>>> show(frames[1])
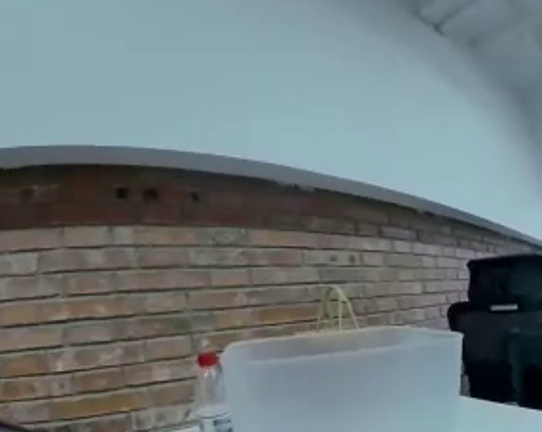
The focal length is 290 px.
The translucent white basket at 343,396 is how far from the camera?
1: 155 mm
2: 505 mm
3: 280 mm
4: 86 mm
3
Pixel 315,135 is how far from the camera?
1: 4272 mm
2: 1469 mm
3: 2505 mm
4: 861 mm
4
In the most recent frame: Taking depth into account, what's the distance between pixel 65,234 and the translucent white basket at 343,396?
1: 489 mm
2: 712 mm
2
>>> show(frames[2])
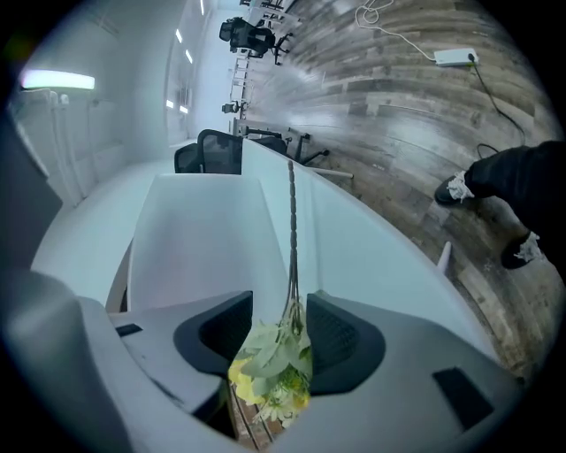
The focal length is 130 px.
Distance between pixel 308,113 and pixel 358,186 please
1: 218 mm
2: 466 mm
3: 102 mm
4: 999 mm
4
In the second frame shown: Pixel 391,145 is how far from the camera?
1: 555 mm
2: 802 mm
1
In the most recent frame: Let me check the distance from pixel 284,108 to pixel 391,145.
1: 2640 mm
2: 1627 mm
2
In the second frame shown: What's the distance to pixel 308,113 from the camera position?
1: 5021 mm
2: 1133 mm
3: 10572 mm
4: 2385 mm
2
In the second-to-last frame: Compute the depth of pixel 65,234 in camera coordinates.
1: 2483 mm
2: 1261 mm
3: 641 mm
3
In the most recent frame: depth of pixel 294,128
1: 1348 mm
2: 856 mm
1
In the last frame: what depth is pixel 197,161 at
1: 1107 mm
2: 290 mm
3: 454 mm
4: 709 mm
4
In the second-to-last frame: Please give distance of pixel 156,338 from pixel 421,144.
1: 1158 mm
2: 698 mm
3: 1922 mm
1
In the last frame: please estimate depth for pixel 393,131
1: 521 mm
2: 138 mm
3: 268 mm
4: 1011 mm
1
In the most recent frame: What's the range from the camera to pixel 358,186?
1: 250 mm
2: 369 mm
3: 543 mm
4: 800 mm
4
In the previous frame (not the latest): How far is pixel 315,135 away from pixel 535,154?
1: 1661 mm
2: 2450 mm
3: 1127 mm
2
